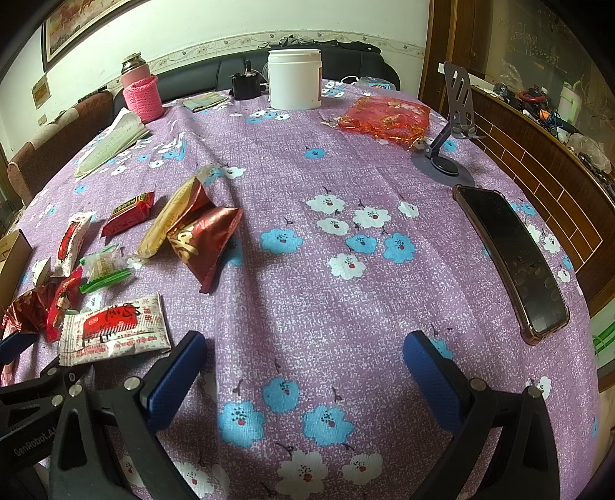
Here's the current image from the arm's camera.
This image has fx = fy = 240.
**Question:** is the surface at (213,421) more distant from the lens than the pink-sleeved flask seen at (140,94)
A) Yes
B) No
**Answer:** B

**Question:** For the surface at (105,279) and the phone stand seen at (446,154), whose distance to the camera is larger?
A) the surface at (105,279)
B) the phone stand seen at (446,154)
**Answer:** B

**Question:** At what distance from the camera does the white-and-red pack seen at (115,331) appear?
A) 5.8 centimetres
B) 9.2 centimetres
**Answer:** B

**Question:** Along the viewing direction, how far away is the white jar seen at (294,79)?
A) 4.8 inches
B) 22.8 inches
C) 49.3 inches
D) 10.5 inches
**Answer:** D

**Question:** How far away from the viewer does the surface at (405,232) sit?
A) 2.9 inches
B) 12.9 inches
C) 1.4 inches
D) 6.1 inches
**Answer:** D

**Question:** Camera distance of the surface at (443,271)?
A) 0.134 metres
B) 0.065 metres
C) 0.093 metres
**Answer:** A

